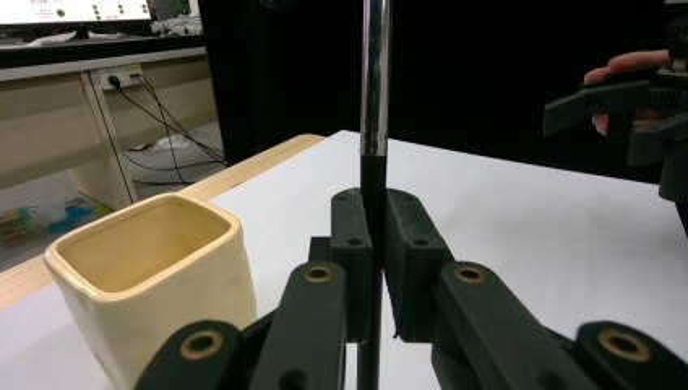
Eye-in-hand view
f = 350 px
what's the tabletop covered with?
A plain white sheet
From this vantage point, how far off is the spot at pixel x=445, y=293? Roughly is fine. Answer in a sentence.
The camera is 7 cm from the spot at pixel x=445, y=293.
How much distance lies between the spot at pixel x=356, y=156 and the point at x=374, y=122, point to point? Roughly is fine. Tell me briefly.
~49 cm
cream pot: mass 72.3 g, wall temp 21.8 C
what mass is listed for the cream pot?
The cream pot's mass is listed as 72.3 g.
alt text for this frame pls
A black gripper holds a slim black and silver rod upright beside a cream square pot on a white-covered table.
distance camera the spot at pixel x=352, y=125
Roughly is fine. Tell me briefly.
138 cm.
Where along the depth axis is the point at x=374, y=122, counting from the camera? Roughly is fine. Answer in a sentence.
It's about 10 cm away.
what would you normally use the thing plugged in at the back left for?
Supplying electrical power
